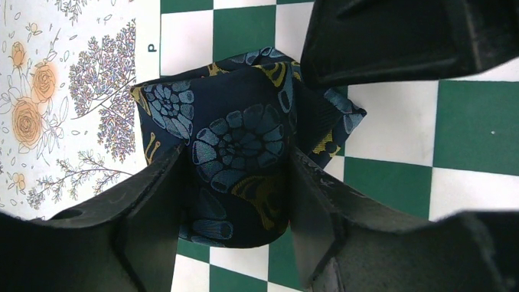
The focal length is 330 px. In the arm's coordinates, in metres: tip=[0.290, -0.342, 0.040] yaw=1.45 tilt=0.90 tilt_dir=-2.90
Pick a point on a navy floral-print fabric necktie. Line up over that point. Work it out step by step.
Navy floral-print fabric necktie: at (237, 108)
Going straight down, the gripper lands at: (235, 153)
Offset right in the image ≈ 0.014 m
Offset up in the image ≈ 0.021 m
Image right, in the arm's axes = (cos(yaw), sin(yaw)) = (cos(1.45), sin(1.45)) = (0.121, 0.993)
Image up, in the arm's axes = (-sin(yaw), cos(yaw)) = (-0.993, 0.121)
Move = offset right × image right + offset up × image up = 0.014 × (0.121, 0.993) + 0.021 × (-0.993, 0.121) = (-0.019, 0.016) m
New position = tip + move = (0.290, -0.342) + (-0.019, 0.016) = (0.271, -0.326) m
Distance to move = √((-0.019)² + 0.016²) = 0.025 m
Lined up before the move (within 0.02 m)? 0.025 ≥ 0.02, so no
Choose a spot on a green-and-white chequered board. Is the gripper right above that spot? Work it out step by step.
Green-and-white chequered board: at (454, 149)
Going straight down, the gripper lands at: (235, 153)
Offset right in the image ≈ 0.089 m
Offset up in the image ≈ 0.003 m
Image right, in the arm's axes = (cos(yaw), sin(yaw)) = (cos(1.45), sin(1.45)) = (0.121, 0.993)
Image up, in the arm's axes = (-sin(yaw), cos(yaw)) = (-0.993, 0.121)
Move = offset right × image right + offset up × image up = 0.089 × (0.121, 0.993) + 0.003 × (-0.993, 0.121) = (0.008, 0.089) m
New position = tip + move = (0.290, -0.342) + (0.008, 0.089) = (0.298, -0.253) m
Distance to move = √(0.008² + 0.089²) = 0.089 m
Lined up (within 0.02 m)? 0.089 ≥ 0.02, so no
